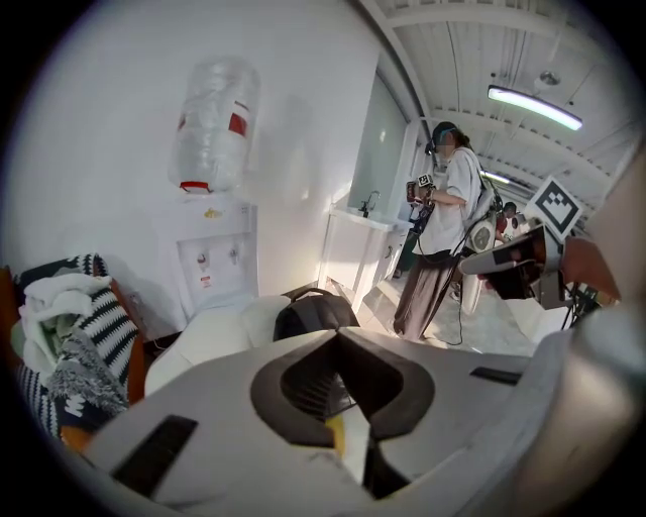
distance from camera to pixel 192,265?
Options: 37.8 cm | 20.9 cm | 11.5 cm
37.8 cm
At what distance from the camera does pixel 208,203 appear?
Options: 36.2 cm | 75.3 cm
36.2 cm
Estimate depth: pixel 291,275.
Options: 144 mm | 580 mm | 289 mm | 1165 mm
1165 mm
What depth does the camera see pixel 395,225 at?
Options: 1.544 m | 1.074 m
1.074 m
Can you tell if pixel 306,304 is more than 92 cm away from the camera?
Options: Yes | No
No
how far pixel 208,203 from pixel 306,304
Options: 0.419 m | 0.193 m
0.419 m
